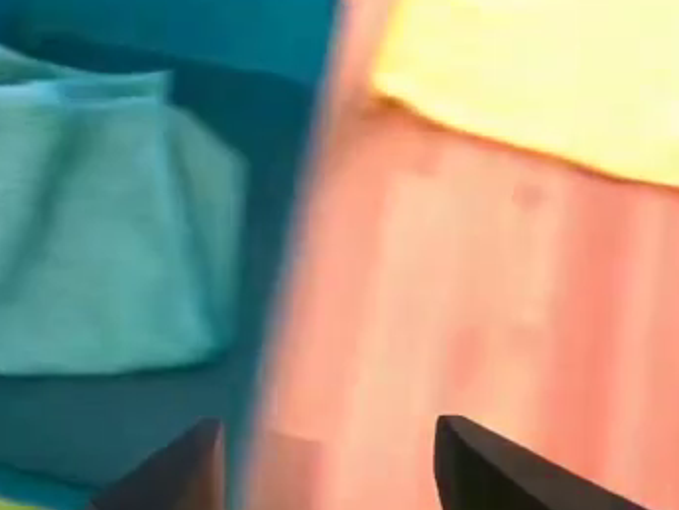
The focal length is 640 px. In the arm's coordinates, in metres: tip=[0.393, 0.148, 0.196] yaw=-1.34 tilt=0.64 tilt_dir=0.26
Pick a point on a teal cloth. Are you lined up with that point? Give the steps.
Teal cloth: at (75, 249)
Where the gripper would land, going straight down: (299, 498)
Error right in the image ≈ -0.105 m
Error up in the image ≈ 0.113 m
Image right, in the arm's axes = (cos(yaw), sin(yaw)) = (cos(-1.34), sin(-1.34)) = (0.229, -0.973)
Image up, in the arm's axes = (-sin(yaw), cos(yaw)) = (0.973, 0.229)
Move = error right · image right + error up · image up = -0.105 · (0.229, -0.973) + 0.113 · (0.973, 0.229) = (0.086, 0.128) m
Goal = tip + move = (0.393, 0.148) + (0.086, 0.128) = (0.479, 0.276) m
Length of the move = √(0.086² + 0.128²) = 0.154 m
Lined up (within 0.02 m)? 0.154 ≥ 0.02, so no
